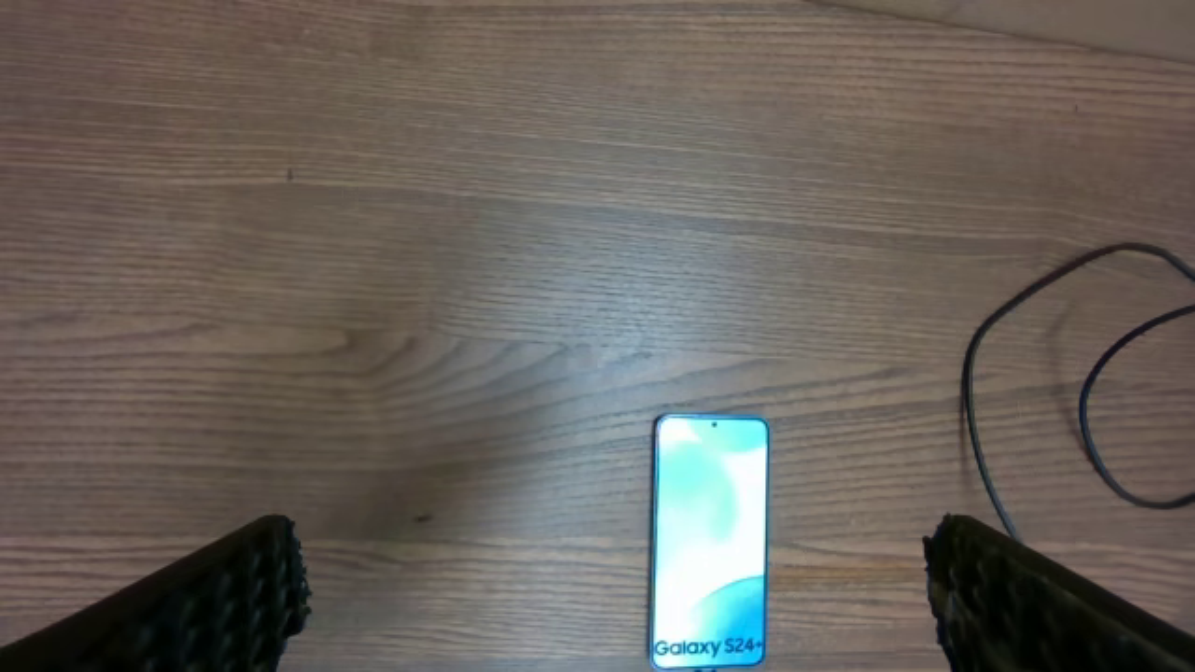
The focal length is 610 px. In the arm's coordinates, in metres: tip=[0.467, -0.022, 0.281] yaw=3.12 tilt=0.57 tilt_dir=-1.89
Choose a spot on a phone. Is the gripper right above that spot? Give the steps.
Phone: at (706, 618)
Where the gripper would land: (512, 429)
Offset right in the image ≈ 0.122 m
Offset up in the image ≈ -0.117 m
Image right, in the arm's axes = (cos(yaw), sin(yaw)) = (cos(3.12), sin(3.12)) = (-1.000, 0.022)
Image up, in the arm's axes = (-sin(yaw), cos(yaw)) = (-0.022, -1.000)
Move = offset right × image right + offset up × image up = 0.122 × (-1.000, 0.022) + (-0.117) × (-0.022, -1.000) = (-0.119, 0.120) m
Target = tip + move = (0.467, -0.022) + (-0.119, 0.120) = (0.348, 0.098) m
Length of the move = √((-0.119)² + 0.120²) = 0.169 m
Lined up (within 0.02 m)? 0.169 ≥ 0.02, so no
